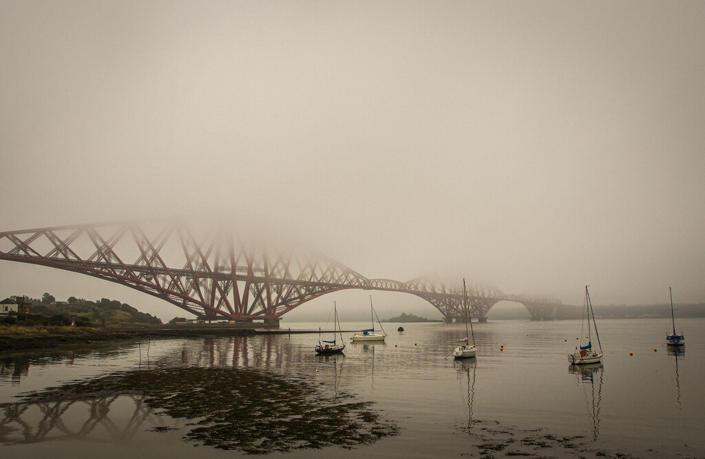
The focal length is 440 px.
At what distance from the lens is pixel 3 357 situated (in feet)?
122

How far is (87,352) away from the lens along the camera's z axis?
4309 cm

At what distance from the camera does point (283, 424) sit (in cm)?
1599

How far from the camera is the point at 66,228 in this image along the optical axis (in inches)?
2972

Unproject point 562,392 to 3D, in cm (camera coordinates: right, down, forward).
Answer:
(1185, 922, 2472)

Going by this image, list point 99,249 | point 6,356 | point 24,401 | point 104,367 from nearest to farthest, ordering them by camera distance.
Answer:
1. point 24,401
2. point 104,367
3. point 6,356
4. point 99,249

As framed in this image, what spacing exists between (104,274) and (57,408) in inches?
2395

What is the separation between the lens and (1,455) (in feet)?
41.5

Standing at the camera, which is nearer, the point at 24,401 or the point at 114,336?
the point at 24,401

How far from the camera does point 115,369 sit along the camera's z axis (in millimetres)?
31141

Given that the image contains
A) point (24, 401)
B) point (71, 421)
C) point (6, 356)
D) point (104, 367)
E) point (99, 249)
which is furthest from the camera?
point (99, 249)

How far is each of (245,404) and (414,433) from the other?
316 inches

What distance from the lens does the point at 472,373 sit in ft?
109

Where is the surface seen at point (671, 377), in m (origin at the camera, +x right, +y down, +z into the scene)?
(22.43, 10.41, 30.75)

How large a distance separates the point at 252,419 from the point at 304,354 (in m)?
33.0

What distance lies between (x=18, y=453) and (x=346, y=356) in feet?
120

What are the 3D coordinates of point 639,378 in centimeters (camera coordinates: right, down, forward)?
(1999, 1034, 3042)

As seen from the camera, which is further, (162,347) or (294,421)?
(162,347)

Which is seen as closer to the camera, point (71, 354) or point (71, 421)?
point (71, 421)

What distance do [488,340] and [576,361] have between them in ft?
132

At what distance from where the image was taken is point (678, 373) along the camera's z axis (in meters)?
32.8

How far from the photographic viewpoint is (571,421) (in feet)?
58.1

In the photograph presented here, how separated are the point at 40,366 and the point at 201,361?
1138 cm
